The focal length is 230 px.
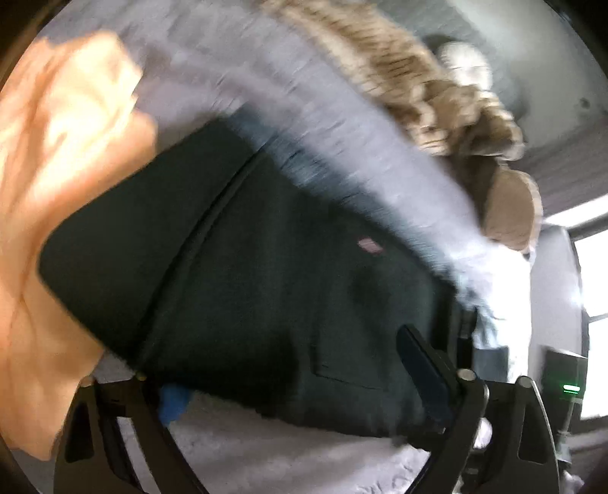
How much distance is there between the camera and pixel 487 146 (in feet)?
1.051

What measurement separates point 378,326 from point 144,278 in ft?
0.512

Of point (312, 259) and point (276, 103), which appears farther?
point (276, 103)

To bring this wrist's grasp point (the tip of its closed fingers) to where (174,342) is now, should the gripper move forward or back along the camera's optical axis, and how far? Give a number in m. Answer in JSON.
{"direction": "back", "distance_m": 0.040}

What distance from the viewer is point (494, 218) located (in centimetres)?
35.5

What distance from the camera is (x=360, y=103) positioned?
0.832 ft

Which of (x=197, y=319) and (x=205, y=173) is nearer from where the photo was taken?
(x=197, y=319)

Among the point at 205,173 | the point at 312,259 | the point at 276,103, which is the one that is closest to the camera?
the point at 205,173

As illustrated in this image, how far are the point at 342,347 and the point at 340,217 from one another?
0.306ft

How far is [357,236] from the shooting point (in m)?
0.176

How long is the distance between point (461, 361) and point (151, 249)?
0.325 m

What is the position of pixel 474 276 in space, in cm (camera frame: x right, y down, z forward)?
(26.8, 2.7, 30.4)

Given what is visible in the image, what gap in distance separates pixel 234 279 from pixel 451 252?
28.9 cm

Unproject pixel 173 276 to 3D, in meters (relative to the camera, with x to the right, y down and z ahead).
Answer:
(-0.064, 0.008, 0.100)

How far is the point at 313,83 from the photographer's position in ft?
0.711

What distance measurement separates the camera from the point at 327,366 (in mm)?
135

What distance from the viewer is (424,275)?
214 mm

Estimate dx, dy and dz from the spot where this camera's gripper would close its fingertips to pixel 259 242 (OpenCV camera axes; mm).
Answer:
(-26, -45, 2)

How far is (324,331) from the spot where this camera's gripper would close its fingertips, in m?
0.019

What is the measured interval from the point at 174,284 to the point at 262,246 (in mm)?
54

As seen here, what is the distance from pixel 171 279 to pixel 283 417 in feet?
0.322

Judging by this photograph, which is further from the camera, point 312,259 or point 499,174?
point 499,174

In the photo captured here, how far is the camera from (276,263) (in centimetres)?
13.5

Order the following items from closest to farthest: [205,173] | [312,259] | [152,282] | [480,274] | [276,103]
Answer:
[152,282] → [205,173] → [312,259] → [276,103] → [480,274]

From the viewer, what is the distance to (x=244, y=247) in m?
0.127

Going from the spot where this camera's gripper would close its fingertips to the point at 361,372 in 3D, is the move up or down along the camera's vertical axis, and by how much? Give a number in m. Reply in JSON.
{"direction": "down", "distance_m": 0.044}

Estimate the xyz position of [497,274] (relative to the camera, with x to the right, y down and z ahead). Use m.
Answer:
(0.401, 0.032, 0.370)
